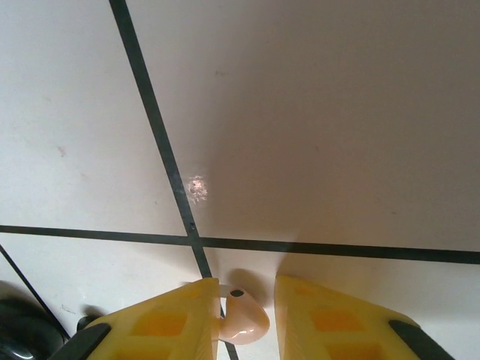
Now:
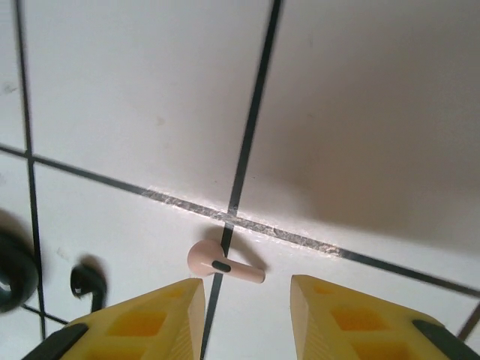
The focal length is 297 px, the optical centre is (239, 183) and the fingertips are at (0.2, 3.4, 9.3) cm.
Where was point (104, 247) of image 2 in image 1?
[100, 296]
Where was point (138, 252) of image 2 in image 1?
[130, 295]
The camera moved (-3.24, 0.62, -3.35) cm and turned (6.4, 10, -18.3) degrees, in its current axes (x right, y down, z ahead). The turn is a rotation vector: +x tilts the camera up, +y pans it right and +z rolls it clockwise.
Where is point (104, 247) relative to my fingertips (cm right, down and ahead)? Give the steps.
Same point in image 1: (100, 296)
Lens distortion: small
Corrected for the turn = (100, 296) rotated by (-6.4, -10, 18.3) degrees = (-18, 284)
Disparity in x = -18 - 104 = -122 px
Pixels from centre = -18 - 239 = -257 px
Depth = (focal length * move right - pixels from centre * move ahead) / disparity = (297 * (-3.24) - (-257) * (-3.35)) / (-122) = (-962.28 - 860.95) / (-122) = -1823.23 / (-122) = 14.9 cm
Right of the camera = (x - centre x) * depth / focal length = (104 - 239) * 14.9 / 297 = -6.8 cm
Down from the camera = (y - centre y) * depth / focal length = (247 - 183) * 14.9 / 297 = 3.2 cm
Offset = (right, down, depth) - fingertips = (-6.8, 3.2, 14.9) - (0.2, 3.4, 9.3) = (-7.0, -0.2, 5.6) cm
Between the fingers? no
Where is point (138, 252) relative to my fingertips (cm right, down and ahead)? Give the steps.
Same point in image 1: (130, 295)
Lens distortion: small
Corrected for the turn = (130, 295) rotated by (-6.4, -10, 18.3) degrees = (19, 292)
Disparity in x = 19 - 138 = -119 px
Pixels from centre = 19 - 239 = -220 px
Depth = (focal length * move right - pixels from centre * move ahead) / disparity = (297 * (-3.24) - (-220) * (-3.35)) / (-119) = (-962.28 - 737) / (-119) = -1699.28 / (-119) = 14.3 cm
Right of the camera = (x - centre x) * depth / focal length = (138 - 239) * 14.3 / 297 = -4.9 cm
Down from the camera = (y - centre y) * depth / focal length = (252 - 183) * 14.3 / 297 = 3.3 cm
Offset = (right, down, depth) - fingertips = (-4.9, 3.3, 14.3) - (0.2, 3.4, 9.3) = (-5.1, -0.1, 5.0) cm
Between the fingers? no
